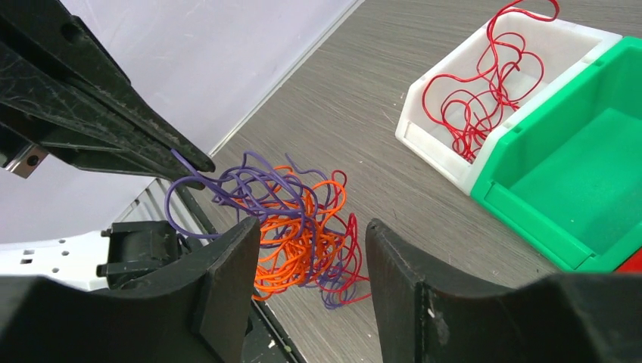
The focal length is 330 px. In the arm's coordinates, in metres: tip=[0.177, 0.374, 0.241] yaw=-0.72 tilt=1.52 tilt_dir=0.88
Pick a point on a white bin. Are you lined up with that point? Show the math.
White bin: at (569, 44)
Going straight down, the gripper lands at: (419, 329)
Gap right in the image ≈ 0.204 m
Gap up in the image ≈ 0.220 m
Image right, in the arm's axes = (cos(yaw), sin(yaw)) = (cos(-0.72), sin(-0.72)) = (0.752, -0.659)
Image up, in the arm's axes = (-sin(yaw), cos(yaw)) = (0.659, 0.752)
Move = gap right × image right + gap up × image up = 0.204 × (0.752, -0.659) + 0.220 × (0.659, 0.752) = (0.298, 0.031) m
New position = tip + move = (0.177, 0.374) + (0.298, 0.031) = (0.475, 0.405) m
Distance to move = √(0.298² + 0.031²) = 0.300 m
Lined up (within 0.02 m)? 0.300 ≥ 0.02, so no
